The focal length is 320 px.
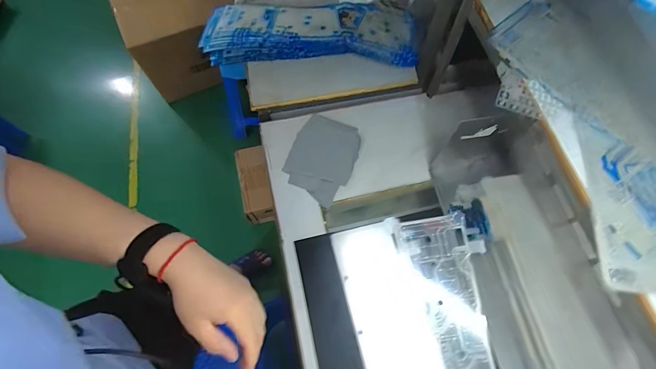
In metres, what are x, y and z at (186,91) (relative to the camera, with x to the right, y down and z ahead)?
(-0.703, -0.462, 1.641)

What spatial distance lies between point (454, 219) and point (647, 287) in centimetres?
26.5

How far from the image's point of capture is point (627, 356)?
0.453 metres

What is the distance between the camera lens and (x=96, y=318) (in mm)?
514

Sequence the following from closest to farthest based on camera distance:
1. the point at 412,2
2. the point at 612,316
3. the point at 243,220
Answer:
the point at 612,316, the point at 412,2, the point at 243,220

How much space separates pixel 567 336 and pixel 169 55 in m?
1.614

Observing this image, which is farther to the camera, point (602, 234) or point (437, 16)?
point (437, 16)

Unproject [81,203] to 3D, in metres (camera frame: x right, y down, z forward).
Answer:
(-0.280, 0.021, 0.381)

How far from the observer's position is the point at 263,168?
1363 millimetres

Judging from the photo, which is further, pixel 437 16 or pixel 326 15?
pixel 326 15

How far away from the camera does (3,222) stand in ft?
1.048

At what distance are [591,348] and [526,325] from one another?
92 mm

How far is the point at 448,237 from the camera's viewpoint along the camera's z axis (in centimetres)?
56.3

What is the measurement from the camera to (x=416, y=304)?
21.89 inches

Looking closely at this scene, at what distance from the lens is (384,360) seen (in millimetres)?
525

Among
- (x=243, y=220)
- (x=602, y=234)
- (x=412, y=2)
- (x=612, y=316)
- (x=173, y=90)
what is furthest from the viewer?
(x=243, y=220)

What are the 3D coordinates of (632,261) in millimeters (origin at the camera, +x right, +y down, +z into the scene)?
(325, 82, 332)

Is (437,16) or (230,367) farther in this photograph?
(230,367)

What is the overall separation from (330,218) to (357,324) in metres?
0.189

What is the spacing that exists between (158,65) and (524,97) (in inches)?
59.57

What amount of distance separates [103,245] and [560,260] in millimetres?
665

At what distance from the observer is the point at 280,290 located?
141.3 cm

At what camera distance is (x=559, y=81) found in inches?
17.00
